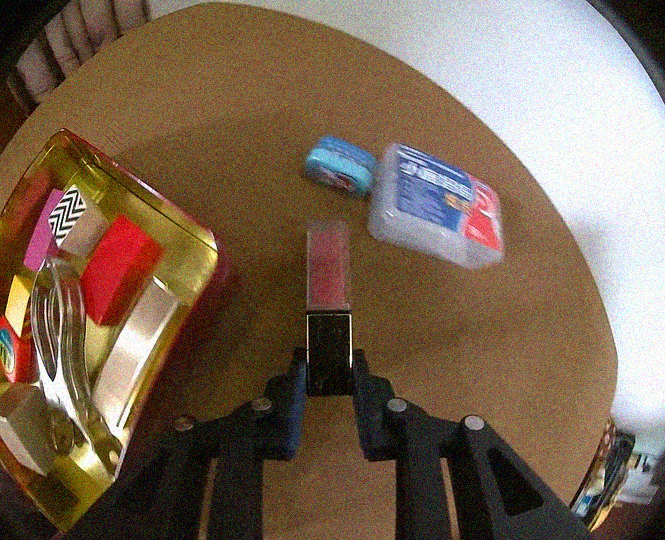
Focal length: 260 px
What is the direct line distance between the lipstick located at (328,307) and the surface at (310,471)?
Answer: Approximately 4.2 in
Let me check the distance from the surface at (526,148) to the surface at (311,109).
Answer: Approximately 10.4 in
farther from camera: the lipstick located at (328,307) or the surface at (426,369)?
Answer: The surface at (426,369)
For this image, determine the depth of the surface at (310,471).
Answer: Approximately 5.1 in
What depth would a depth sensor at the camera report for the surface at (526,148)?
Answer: Approximately 8.4 in
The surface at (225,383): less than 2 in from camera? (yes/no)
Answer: No
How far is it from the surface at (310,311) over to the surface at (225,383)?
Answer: Approximately 2.7 in
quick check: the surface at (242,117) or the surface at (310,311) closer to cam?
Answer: The surface at (310,311)
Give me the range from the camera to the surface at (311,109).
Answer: Approximately 6.9 in
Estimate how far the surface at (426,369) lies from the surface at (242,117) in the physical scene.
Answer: Approximately 9.0 in
